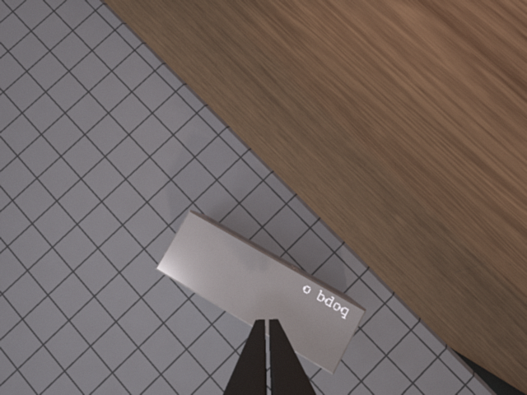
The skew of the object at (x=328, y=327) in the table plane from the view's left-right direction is 29 degrees.
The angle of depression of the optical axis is 82 degrees.
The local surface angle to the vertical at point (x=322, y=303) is 90 degrees.
